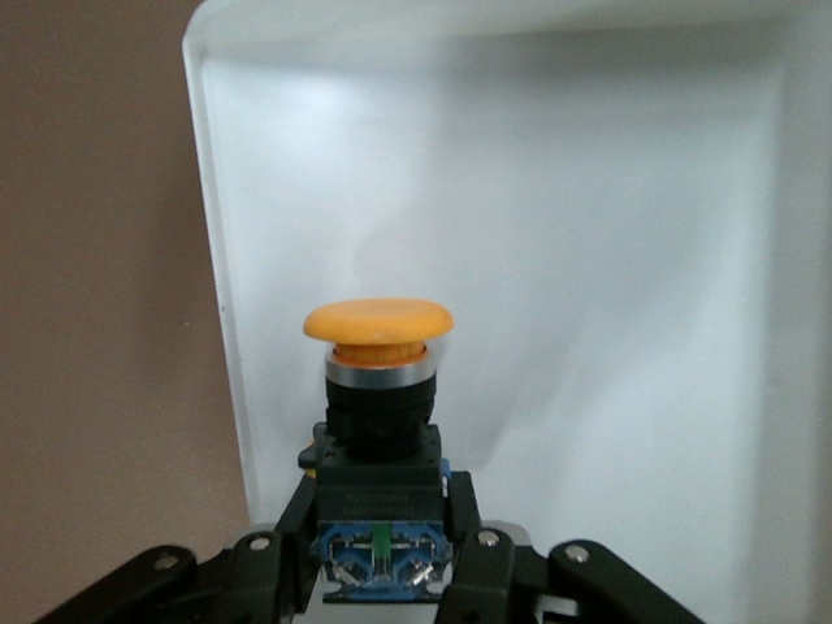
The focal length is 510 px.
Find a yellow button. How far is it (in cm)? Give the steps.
Pixel: (373, 332)
Edges: (304, 332), (446, 332)
Apparent size = 446 - 304 = 142 px
Actual size ~ 3.6 cm
Distance from the camera = focal length * actual size / apparent size = 510 * 3.6 / 142 = 12.9 cm
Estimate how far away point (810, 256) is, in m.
0.176
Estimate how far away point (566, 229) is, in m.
0.179
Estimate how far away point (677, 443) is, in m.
0.193
